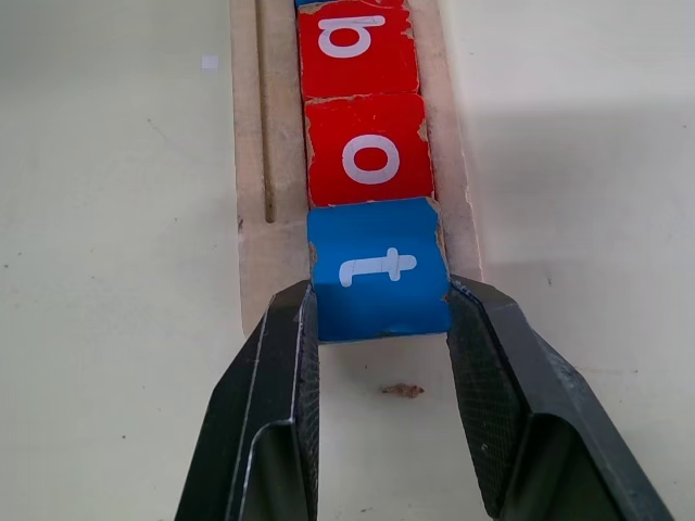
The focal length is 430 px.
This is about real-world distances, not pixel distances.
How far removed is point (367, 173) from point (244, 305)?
0.152 ft

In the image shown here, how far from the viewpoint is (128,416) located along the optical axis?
0.109 metres

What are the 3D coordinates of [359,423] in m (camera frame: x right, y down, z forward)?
(0.004, 0.040, 0.104)

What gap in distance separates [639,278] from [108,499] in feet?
0.484

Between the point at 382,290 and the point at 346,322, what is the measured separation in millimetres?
11

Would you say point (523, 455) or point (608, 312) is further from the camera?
point (608, 312)

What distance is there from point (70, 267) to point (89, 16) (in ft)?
0.264

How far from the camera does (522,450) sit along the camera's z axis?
0.061 meters

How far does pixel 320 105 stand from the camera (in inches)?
4.43

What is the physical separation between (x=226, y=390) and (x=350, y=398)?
0.049 m

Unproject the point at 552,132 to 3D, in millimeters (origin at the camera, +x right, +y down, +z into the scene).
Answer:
(60, -36, 122)

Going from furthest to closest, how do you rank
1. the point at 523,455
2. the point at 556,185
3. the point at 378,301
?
the point at 556,185, the point at 378,301, the point at 523,455

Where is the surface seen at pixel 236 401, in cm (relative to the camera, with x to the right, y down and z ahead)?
(-1.5, 2.1, 6.2)

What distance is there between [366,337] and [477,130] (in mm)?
69

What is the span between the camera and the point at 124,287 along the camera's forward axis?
0.116 m

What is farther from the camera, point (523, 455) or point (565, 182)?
point (565, 182)

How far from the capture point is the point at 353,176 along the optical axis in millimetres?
108

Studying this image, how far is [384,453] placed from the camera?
0.100 m

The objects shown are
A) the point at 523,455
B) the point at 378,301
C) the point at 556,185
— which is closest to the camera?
the point at 523,455

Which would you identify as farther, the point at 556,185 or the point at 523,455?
the point at 556,185

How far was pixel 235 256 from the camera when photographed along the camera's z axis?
117 millimetres

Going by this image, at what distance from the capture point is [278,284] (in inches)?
4.37

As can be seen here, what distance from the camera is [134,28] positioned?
0.435 feet
